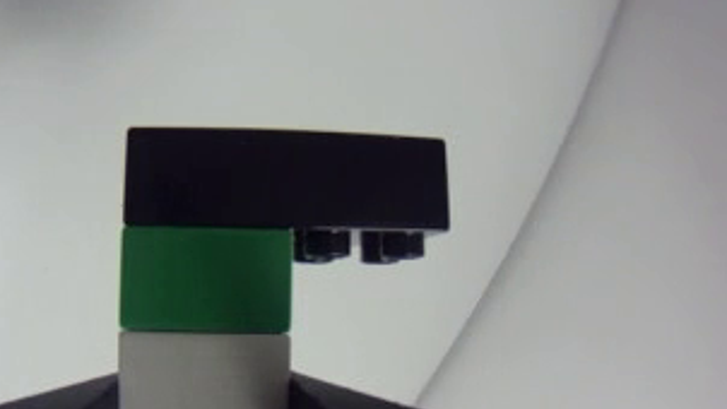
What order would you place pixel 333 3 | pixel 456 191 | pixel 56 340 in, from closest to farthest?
pixel 56 340, pixel 333 3, pixel 456 191

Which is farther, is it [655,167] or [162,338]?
[655,167]

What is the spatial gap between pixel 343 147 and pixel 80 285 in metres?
0.162

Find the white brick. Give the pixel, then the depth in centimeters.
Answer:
(203, 383), 9.5 centimeters

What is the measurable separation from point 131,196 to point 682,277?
0.679 metres

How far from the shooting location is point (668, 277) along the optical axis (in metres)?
0.609

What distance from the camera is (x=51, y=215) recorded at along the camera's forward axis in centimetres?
18.4

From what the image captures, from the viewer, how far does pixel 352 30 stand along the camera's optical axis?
276mm

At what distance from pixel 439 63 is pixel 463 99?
0.186 feet

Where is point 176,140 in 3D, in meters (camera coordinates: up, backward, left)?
(0.012, -0.099, 0.035)

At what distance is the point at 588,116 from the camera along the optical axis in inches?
27.31

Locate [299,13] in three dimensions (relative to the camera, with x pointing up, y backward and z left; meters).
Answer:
(0.088, -0.241, 0.026)

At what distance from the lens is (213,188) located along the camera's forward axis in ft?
0.328

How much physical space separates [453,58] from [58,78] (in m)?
0.272

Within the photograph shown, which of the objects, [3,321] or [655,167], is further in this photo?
[655,167]

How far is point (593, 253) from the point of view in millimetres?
661

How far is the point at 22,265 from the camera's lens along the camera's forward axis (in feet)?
0.599

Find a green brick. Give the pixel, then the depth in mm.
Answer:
(208, 282), 98 mm

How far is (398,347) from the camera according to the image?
0.547 m

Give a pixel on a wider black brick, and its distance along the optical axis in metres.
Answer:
(287, 176), 0.104 metres
